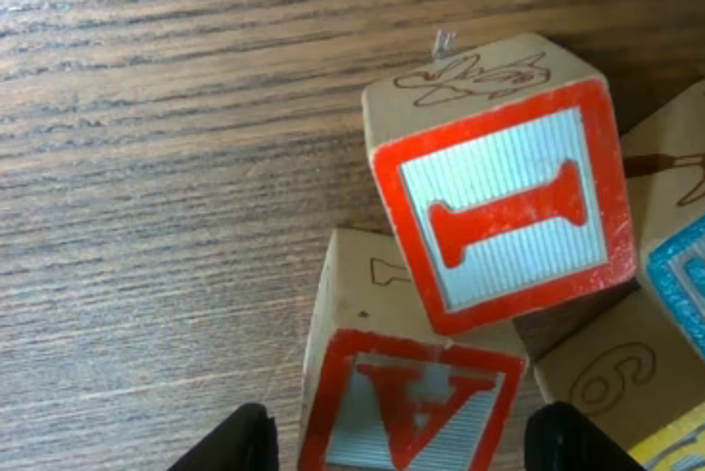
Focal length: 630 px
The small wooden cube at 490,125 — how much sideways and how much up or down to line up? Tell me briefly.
0.4 inches right and 1.9 inches up in the gripper frame.
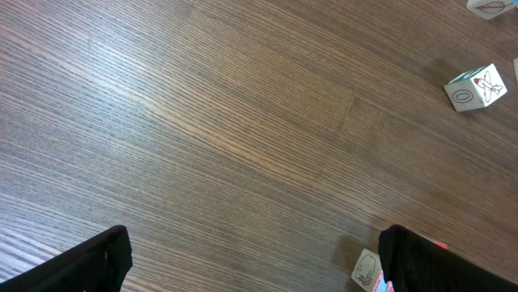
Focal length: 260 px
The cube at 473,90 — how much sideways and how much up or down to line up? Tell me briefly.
7.8 inches right and 0.5 inches up in the gripper frame.
